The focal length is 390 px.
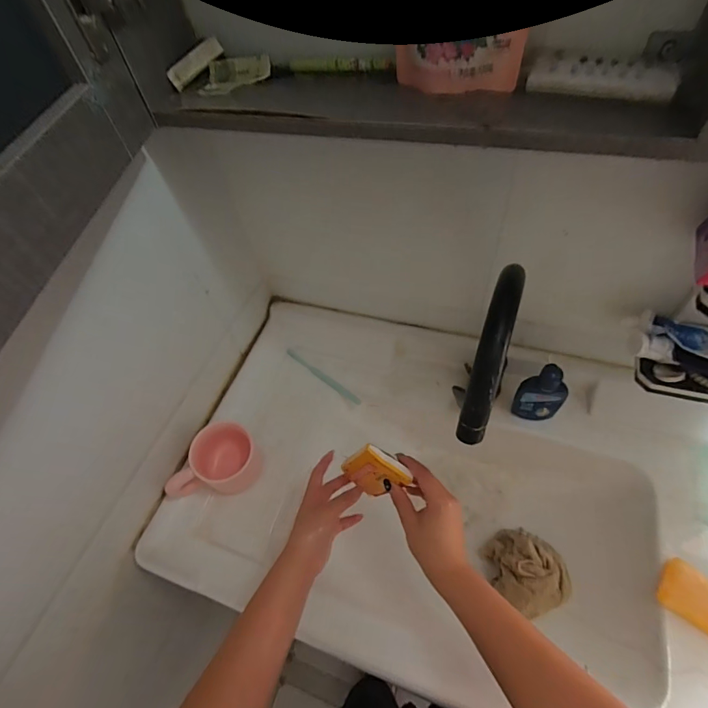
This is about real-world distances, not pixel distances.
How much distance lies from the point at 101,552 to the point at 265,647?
0.264 metres

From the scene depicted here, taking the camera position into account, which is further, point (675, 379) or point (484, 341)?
point (675, 379)

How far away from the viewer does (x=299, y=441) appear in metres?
0.636

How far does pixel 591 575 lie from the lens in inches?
21.07

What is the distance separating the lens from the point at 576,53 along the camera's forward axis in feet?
1.029

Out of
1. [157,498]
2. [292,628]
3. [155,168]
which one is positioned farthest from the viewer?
[157,498]

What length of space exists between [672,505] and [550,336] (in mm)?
267

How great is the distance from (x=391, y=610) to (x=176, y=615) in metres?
0.396

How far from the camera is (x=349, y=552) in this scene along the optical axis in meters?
0.573

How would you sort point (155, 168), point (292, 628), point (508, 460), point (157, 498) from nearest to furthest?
1. point (292, 628)
2. point (155, 168)
3. point (157, 498)
4. point (508, 460)

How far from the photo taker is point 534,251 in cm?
47.9

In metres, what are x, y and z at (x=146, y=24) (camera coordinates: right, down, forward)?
(-0.189, -0.300, 0.360)

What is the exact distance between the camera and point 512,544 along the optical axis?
1.830 feet

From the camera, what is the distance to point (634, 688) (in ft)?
1.428

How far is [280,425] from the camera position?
0.645 m

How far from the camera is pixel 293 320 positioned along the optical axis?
2.380 ft

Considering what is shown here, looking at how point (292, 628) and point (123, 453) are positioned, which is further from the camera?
point (123, 453)

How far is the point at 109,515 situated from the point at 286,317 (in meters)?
0.400

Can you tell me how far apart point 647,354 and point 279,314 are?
55.2 cm

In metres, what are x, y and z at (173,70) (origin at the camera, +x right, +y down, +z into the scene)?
(-0.180, -0.283, 0.394)

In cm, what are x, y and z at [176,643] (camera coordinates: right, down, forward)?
(-30.2, 49.3, 67.2)

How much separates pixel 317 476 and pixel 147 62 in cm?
46.9

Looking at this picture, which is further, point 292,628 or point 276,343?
point 276,343
